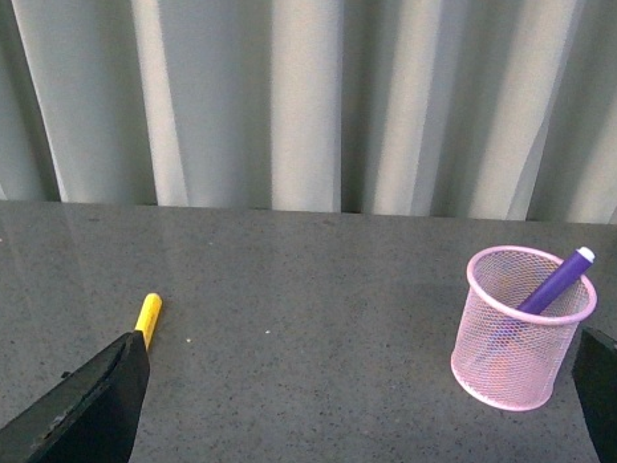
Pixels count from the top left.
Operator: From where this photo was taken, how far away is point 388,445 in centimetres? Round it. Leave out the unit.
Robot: 37
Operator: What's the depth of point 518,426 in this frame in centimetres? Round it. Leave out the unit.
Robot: 39
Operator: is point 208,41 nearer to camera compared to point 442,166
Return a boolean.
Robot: true
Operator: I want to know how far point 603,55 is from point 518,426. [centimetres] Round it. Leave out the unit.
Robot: 44
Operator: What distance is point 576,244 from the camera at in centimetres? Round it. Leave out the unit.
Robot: 63
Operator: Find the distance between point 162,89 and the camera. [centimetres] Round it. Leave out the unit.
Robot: 59
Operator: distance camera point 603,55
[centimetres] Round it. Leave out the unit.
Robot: 60
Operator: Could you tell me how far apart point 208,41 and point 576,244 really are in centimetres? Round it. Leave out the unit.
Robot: 48
